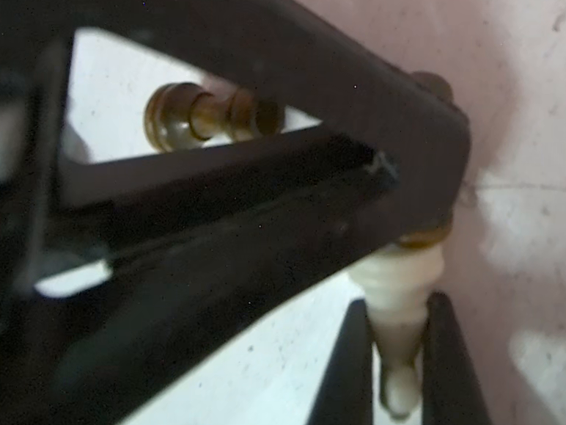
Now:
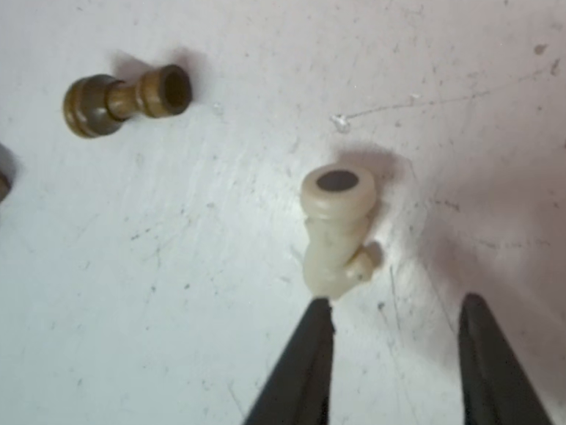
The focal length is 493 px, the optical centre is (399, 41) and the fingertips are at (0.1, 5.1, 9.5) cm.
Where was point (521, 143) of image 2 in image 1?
out of view
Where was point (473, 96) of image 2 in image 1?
out of view
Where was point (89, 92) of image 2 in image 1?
[174, 101]
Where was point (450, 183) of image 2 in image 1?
out of view
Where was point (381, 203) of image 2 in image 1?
[508, 311]
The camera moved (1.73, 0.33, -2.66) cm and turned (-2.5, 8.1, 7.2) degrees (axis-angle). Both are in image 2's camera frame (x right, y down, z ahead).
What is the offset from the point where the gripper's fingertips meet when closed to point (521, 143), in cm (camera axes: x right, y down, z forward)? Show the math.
Match in image 1: out of view, so can't triangulate
Depth by eye ≈ 11.2 cm
Right of the camera = (x - centre x) * depth / focal length = (521 - 399) * 11.2 / 493 = 2.8 cm
Down from the camera = (y - centre y) * depth / focal length = (143 - 41) * 11.2 / 493 = 2.3 cm
From the fingertips = (right, down, depth) - fingertips = (2.8, 2.3, 11.2) - (0.1, 5.1, 9.5) = (2.7, -2.8, 1.7) cm
Would the fingertips close on that exact spot? no
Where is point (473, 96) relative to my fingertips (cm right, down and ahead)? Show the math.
Match in image 1: out of view, so can't triangulate
Depth by eye ≈ 11.6 cm
Right of the camera = (x - centre x) * depth / focal length = (473 - 399) * 11.6 / 493 = 1.7 cm
Down from the camera = (y - centre y) * depth / focal length = (96 - 41) * 11.6 / 493 = 1.3 cm
From the fingertips = (right, down, depth) - fingertips = (1.7, 1.3, 11.6) - (0.1, 5.1, 9.5) = (1.6, -3.8, 2.1) cm
Would the fingertips close on that exact spot? no
